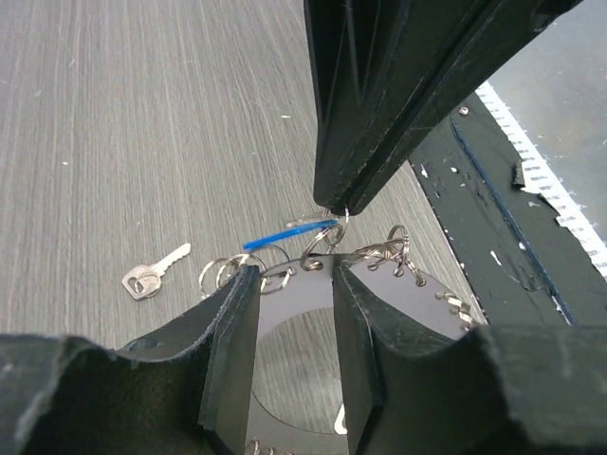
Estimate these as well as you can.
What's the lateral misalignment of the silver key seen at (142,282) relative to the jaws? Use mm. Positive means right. -109
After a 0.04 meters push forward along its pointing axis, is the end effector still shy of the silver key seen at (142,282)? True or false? true
